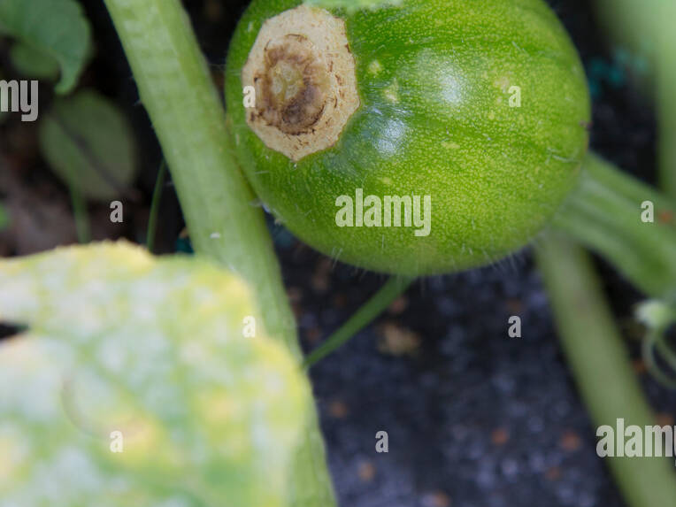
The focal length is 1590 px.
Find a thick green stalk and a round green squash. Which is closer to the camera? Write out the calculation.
Thick green stalk: at (614, 399), depth ≈ 59.3 cm
Round green squash: at (410, 121), depth ≈ 44.9 cm
Depths: 44.9 < 59.3
Closer: round green squash
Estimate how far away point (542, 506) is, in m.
0.622
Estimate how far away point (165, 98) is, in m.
0.468
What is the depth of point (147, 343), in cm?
37.6
